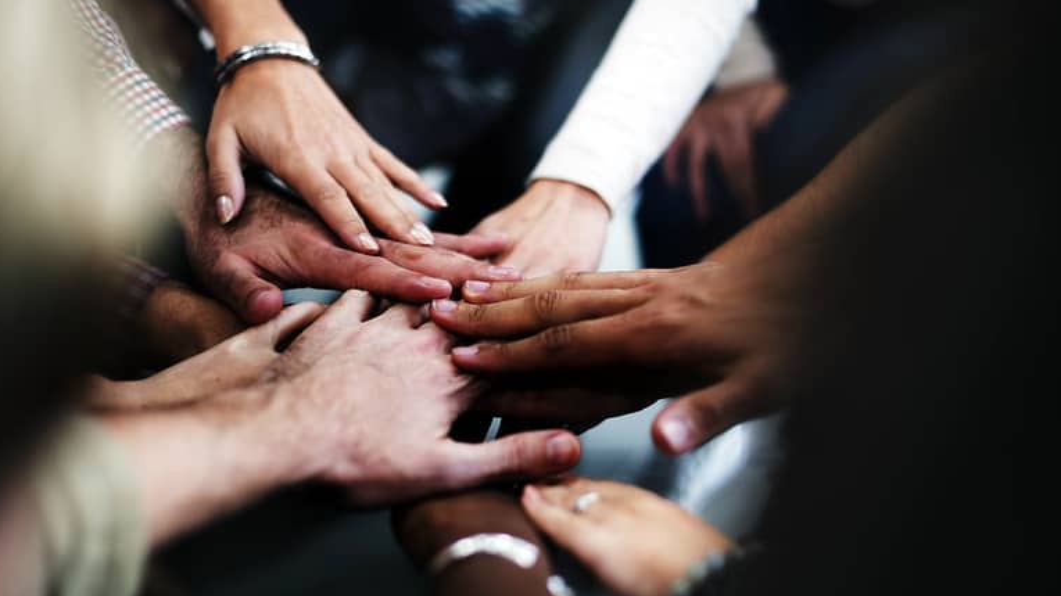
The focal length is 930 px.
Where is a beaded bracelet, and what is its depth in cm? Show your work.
Position in the image: (261, 56)
Endpoints: (214, 69), (312, 50)
Apparent span = sqrt((312 - 214)^2 + (69 - 50)^2) = 100 px
Real span ≈ 7.0 cm
Depth = focal length * real span / apparent span = 930 * 7.0 / 100 = 65.1 cm
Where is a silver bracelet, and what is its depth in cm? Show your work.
Position in the image: (484, 546)
Endpoints: (430, 559), (537, 546)
Apparent span = sqrt((537 - 430)^2 + (559 - 546)^2) = 108 px
Real span ≈ 5.3 cm
Depth = focal length * real span / apparent span = 930 * 5.3 / 108 = 45.6 cm
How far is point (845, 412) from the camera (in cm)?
39.7
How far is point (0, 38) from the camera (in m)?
0.40
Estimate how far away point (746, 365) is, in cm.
48.0
